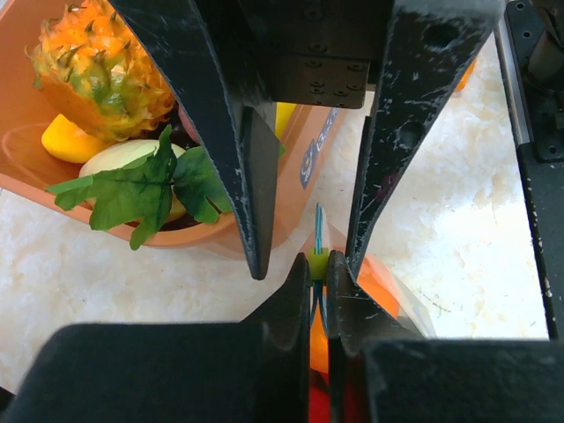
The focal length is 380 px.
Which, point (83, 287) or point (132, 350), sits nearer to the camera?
point (132, 350)

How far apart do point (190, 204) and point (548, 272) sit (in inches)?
12.50

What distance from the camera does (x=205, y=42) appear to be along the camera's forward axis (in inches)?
3.64

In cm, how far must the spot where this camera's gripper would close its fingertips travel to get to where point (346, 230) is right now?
24.0

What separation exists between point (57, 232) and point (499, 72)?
20.85 inches

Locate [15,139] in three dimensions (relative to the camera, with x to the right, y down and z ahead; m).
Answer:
(-0.229, -0.062, 0.352)

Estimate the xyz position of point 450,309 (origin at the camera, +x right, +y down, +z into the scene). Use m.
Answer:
(0.157, 0.091, 0.338)

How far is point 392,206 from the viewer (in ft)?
1.24

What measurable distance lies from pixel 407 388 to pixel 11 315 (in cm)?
52.1

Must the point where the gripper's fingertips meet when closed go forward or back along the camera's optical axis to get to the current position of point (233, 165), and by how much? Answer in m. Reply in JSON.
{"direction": "back", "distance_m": 0.020}

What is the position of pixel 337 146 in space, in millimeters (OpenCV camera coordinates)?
(62, -71, 412)

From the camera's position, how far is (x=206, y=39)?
9.1 cm

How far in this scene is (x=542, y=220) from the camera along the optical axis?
0.34 metres

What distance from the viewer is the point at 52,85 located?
28.2 cm

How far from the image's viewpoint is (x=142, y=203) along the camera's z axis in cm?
22.5

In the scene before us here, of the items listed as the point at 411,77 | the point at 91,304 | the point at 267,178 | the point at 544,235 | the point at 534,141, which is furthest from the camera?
the point at 91,304

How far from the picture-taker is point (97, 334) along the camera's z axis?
35 millimetres

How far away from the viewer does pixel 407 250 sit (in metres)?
0.36

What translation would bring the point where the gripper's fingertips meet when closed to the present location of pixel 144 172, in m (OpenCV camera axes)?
(-0.092, -0.041, 0.074)

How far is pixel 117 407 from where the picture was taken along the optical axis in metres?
0.03

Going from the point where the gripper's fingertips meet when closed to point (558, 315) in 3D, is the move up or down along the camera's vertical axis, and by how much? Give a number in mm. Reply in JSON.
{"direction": "down", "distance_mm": 74}

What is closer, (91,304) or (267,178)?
(267,178)

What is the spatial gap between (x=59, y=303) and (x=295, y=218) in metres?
0.28

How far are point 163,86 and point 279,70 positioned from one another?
0.19m

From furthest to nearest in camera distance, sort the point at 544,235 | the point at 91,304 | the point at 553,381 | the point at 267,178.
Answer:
the point at 91,304 → the point at 544,235 → the point at 267,178 → the point at 553,381

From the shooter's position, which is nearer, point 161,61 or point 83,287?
point 161,61

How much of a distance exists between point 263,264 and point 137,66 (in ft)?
0.64
